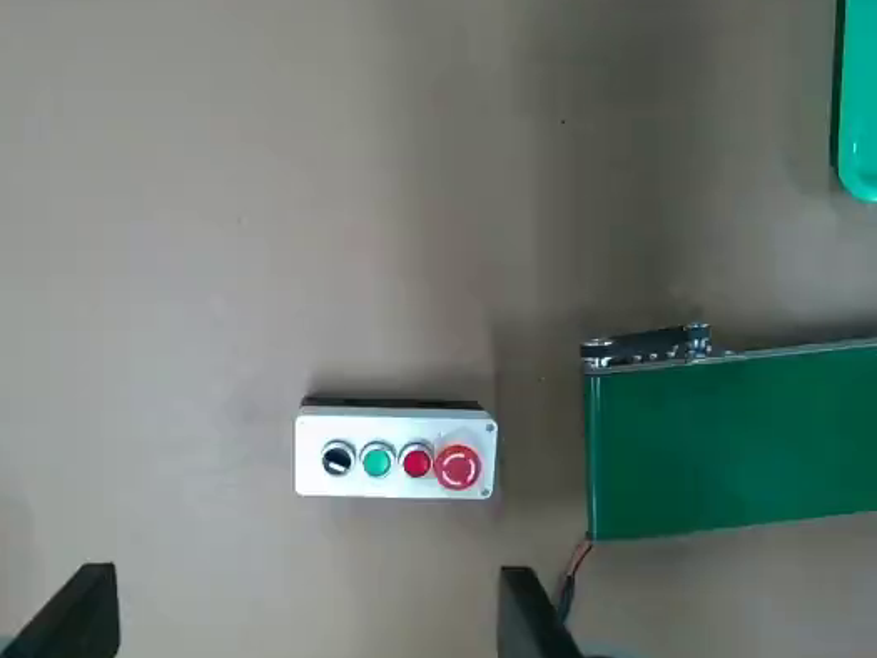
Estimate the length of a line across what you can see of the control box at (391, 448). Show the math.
Real size ≈ 17.0 cm
Edges: (294, 446), (494, 452)
Size in the image = √((494 - 294)² + (452 - 446)²) = 200 px
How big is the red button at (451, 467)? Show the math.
Real size ≈ 3.8 cm
Edges: (433, 467), (480, 467)
Size in the image = 480 - 433 = 47 px
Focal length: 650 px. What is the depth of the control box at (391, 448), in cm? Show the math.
Distance from the camera = focal length × real size / size in the image = 650 × 17.0 / 200 = 55.2 cm
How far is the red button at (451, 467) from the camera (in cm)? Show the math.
Distance from the camera = focal length × real size / size in the image = 650 × 3.8 / 47 = 52.6 cm
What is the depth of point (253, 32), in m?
0.55
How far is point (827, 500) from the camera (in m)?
0.57
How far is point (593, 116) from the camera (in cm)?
56.7
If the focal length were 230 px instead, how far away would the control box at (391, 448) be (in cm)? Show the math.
Distance from the camera = focal length × real size / size in the image = 230 × 17.0 / 200 = 19.6 cm
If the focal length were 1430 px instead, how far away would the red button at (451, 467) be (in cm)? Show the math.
Distance from the camera = focal length × real size / size in the image = 1430 × 3.8 / 47 = 115.6 cm
